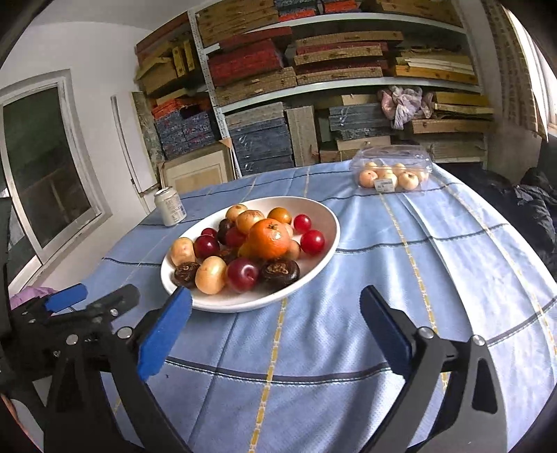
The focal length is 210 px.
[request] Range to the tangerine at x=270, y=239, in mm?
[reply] It's roughly 223 millimetres from the lens.
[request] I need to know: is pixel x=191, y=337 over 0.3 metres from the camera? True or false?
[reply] False
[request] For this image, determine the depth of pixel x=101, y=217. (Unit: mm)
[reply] Pixel x=101, y=217 sits about 1083 millimetres away.
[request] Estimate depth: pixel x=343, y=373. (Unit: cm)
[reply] It's roughly 14.0 centimetres from the lens.
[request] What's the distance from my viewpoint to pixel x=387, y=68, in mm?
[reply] Maybe 894 millimetres.
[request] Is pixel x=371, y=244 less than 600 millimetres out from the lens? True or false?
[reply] True
